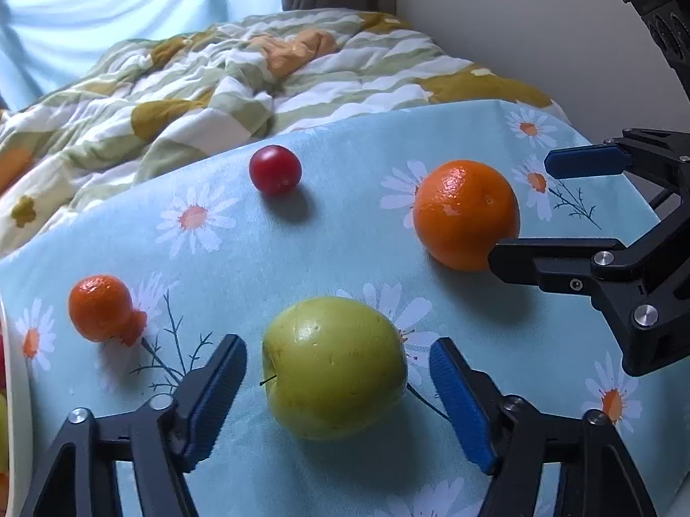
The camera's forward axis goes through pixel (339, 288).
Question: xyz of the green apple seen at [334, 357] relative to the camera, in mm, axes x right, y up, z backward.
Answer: (-2, -30, -93)

